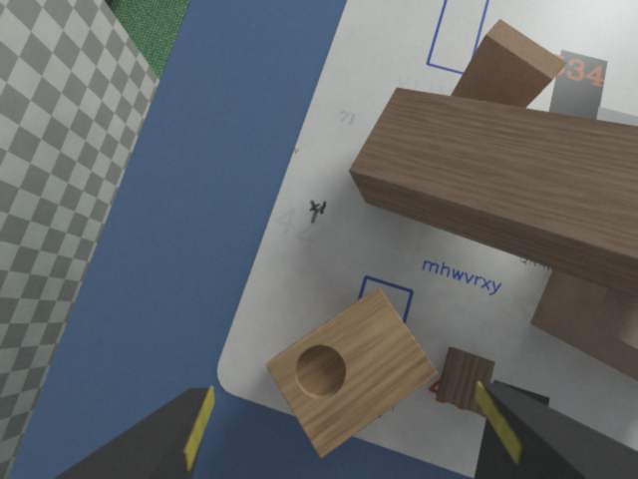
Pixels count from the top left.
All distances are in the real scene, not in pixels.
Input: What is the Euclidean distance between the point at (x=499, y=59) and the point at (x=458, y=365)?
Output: 186 millimetres.
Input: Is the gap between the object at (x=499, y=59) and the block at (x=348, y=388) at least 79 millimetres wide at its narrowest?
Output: Yes.
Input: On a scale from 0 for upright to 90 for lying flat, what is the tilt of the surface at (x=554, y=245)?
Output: 0°.
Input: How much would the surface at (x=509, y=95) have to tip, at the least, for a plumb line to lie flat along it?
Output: 0°.
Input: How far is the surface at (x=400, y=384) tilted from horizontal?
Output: 0°.
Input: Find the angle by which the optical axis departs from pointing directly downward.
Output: 12°.
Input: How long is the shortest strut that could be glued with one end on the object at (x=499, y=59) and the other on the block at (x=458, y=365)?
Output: 156 millimetres.
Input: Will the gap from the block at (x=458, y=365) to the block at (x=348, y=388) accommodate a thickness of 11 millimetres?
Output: Yes.
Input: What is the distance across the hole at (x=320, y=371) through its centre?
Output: 26 millimetres.
